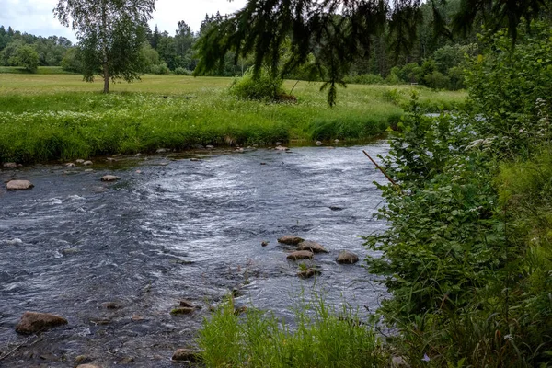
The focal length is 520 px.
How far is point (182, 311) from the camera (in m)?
6.219
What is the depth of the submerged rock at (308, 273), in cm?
726.2
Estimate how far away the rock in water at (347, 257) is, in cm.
777.0
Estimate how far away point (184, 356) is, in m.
5.133
